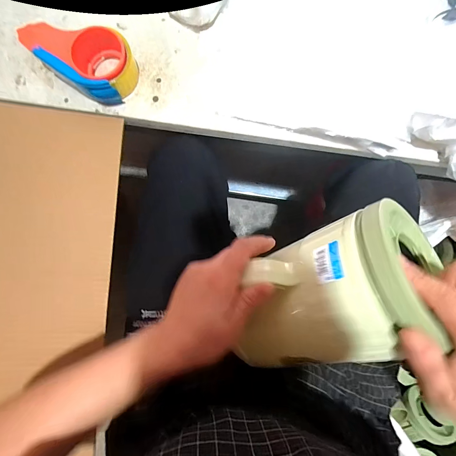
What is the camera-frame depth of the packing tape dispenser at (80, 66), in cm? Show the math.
Opposite edges: (27, 24), (130, 94)
True span across the line of sight: about 18.8 cm
Span in the image = sqrt((130 - 27)^2 + (94 - 24)^2) = 125 px
Focal length: about 280 px
Distance = focal length * true span / span in the image = 280 * 18.8 / 125 = 42.1 cm
